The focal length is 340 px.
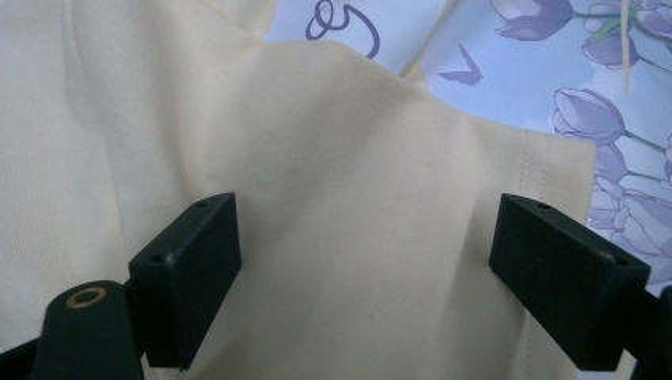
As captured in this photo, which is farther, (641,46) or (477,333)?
(641,46)

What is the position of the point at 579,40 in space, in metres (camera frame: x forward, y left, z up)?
(0.126, -0.091, 0.055)

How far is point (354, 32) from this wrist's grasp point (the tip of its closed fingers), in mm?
67

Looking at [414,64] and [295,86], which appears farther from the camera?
[414,64]

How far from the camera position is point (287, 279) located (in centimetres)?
8.8

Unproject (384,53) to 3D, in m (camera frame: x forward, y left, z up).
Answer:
(0.125, -0.018, 0.050)

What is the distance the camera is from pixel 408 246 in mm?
89

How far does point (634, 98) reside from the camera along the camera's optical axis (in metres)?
0.117

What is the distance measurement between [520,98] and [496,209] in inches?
1.96

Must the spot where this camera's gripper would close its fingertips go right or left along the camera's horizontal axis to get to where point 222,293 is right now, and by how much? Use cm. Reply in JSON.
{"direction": "left", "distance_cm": 3.6}

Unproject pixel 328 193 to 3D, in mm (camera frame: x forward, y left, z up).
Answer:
(94, 1, -1)

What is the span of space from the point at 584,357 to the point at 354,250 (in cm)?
5.1

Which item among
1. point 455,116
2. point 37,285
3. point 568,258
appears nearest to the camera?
point 568,258

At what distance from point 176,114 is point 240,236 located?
0.040 meters

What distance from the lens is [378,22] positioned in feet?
0.423

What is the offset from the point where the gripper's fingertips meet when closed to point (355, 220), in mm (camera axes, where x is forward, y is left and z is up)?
(-21, 5, -2)

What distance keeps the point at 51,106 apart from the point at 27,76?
0.016 metres

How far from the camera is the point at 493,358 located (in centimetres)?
8.2

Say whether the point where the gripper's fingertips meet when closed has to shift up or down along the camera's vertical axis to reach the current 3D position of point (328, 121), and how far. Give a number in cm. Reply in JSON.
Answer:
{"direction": "up", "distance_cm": 2.8}

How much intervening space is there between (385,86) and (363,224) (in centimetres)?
4.8

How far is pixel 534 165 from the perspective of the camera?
10.7 centimetres

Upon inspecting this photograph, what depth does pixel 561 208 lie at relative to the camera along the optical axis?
103mm

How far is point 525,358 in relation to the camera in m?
0.081

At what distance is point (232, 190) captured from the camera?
0.307 feet

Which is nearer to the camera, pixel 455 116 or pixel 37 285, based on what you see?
pixel 37 285

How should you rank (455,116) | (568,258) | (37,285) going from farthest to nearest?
(455,116) > (37,285) > (568,258)

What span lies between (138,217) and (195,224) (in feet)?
0.107
